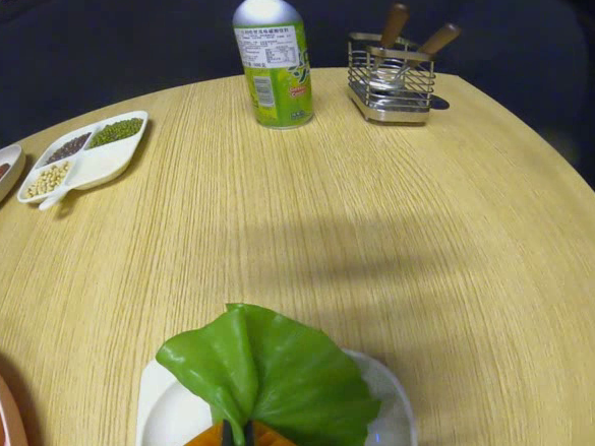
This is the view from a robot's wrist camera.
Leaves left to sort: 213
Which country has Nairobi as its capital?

Kenya

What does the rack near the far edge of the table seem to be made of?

It seems to be made of shiny metal wire.

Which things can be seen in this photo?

There is a green leaf, a white dish under it, a divided dish of beans, a green and silver container, and a metal rack holding wooden-handled utensils on a table.

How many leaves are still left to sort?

213 leaves

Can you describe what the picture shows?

A green leaf is held over a white dish on a light wood-grain table, with a divided dish of beans, a green container and a small wire rack farther back.

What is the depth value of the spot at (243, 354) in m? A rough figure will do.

around 0.13 m

